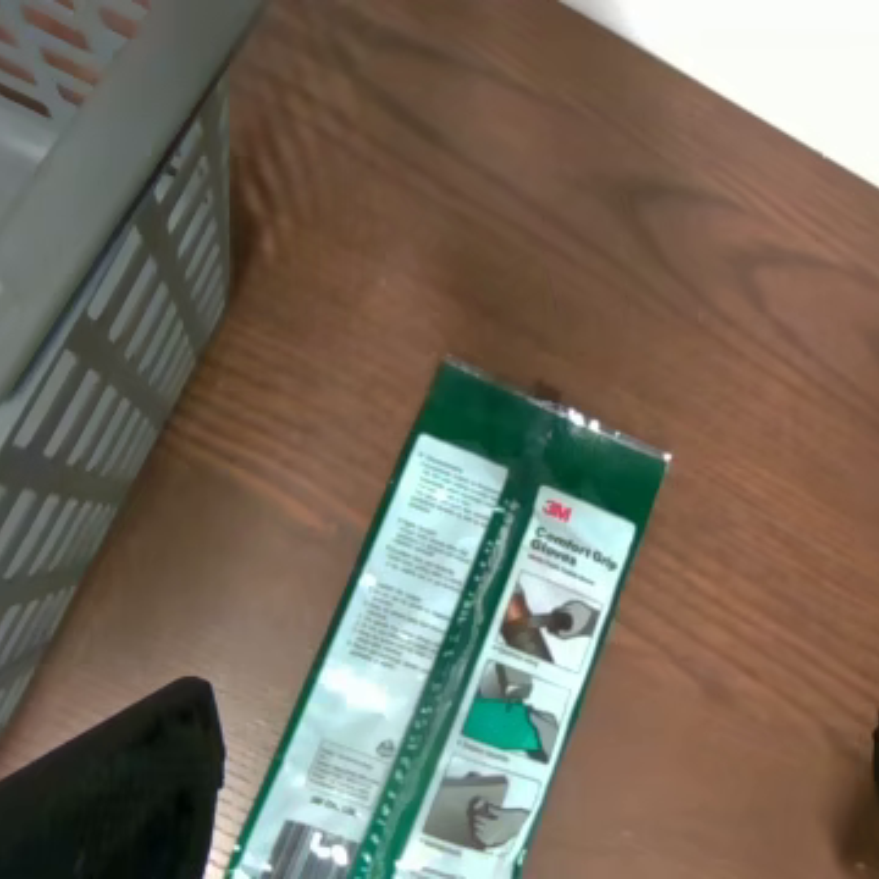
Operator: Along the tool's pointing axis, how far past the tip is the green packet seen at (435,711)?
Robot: 224 millimetres
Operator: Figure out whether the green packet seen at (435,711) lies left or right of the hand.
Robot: left
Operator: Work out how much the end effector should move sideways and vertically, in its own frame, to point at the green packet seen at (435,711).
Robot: 55 millimetres to the left, 222 millimetres down
